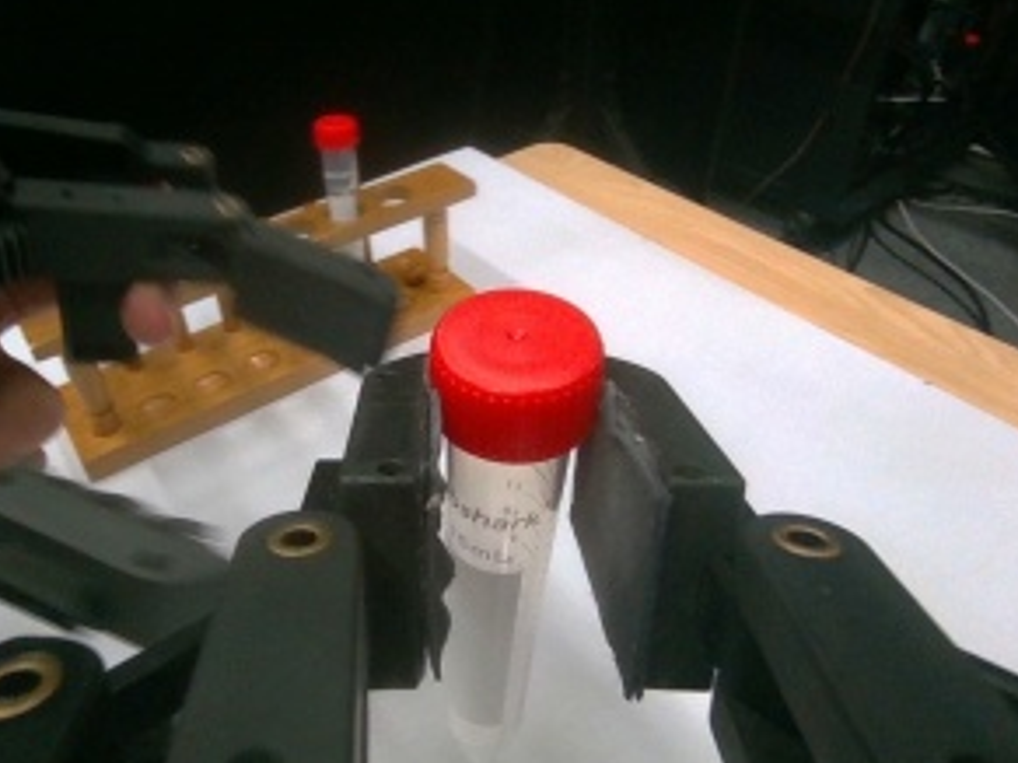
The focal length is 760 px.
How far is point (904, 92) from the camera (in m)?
1.565
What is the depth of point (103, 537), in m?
0.109
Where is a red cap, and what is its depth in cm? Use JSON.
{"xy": [519, 348], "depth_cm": 8.2}
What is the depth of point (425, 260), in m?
0.488
